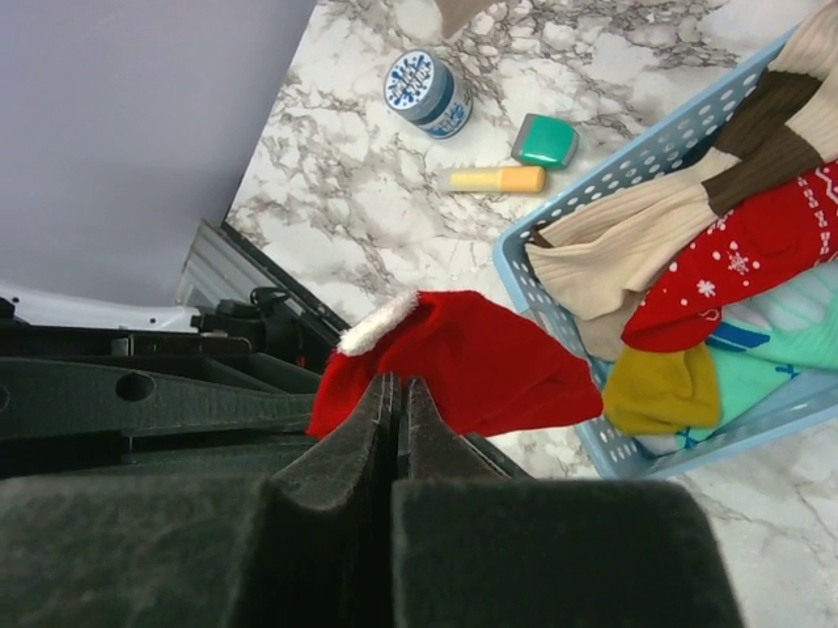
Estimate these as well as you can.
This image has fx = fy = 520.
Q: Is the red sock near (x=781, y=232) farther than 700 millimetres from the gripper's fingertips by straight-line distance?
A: no
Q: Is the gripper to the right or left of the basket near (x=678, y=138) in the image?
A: left
